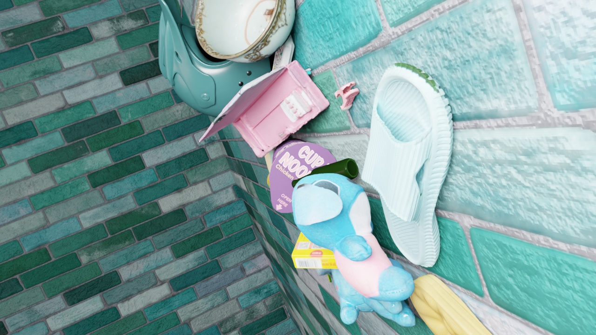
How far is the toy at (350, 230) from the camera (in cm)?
56.1
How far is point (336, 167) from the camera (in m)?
0.663
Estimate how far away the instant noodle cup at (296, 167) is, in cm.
78.5
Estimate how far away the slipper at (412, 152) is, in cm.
46.7
